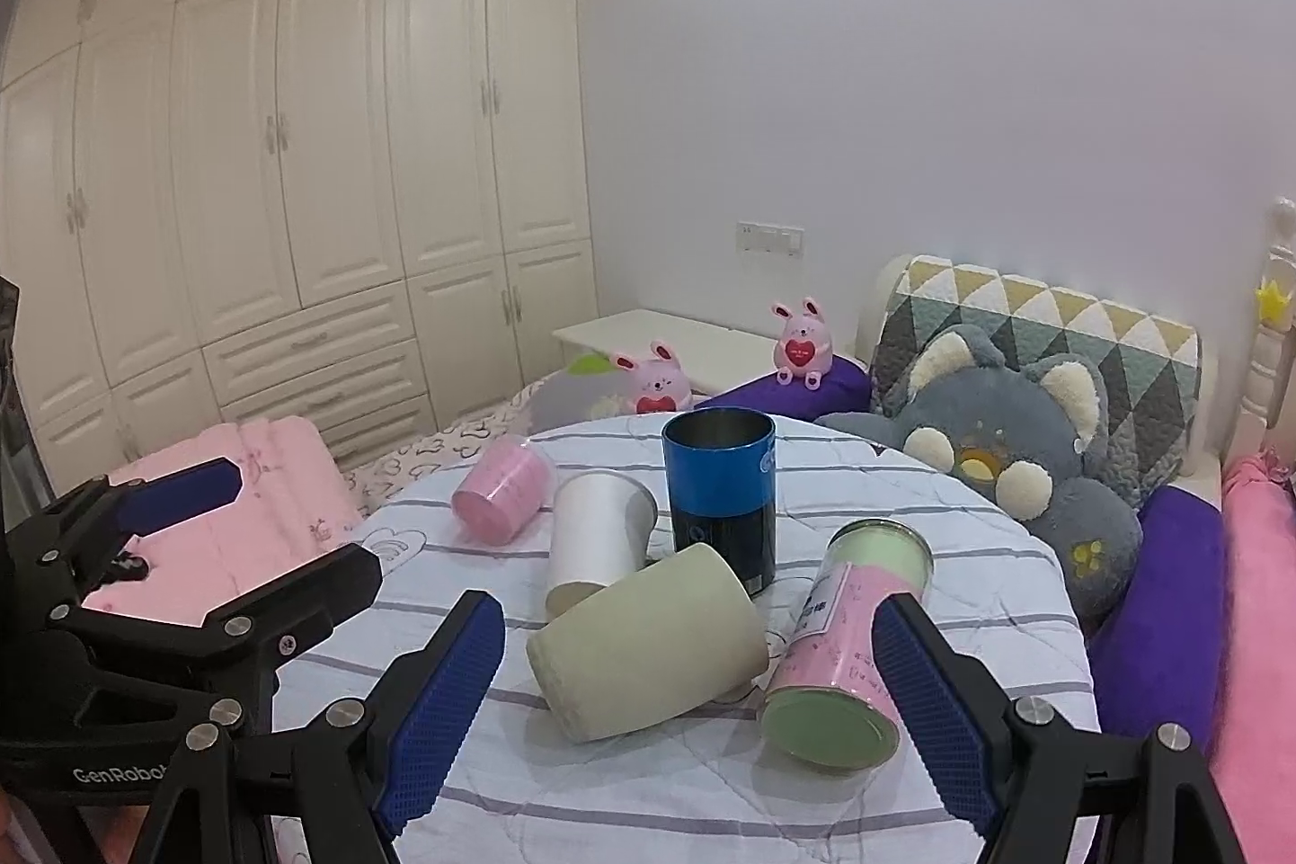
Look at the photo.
Side to side, the width of the pink cup @ x=498, y=498 is about 59 millimeters.
The 3D distance between the pink cup @ x=498, y=498 and the blue-and-black tin cup @ x=697, y=469 comes to 163 millimeters.
Looking at the blue-and-black tin cup @ x=697, y=469 and the pink cup @ x=498, y=498, what sits nearer the lens is the blue-and-black tin cup.
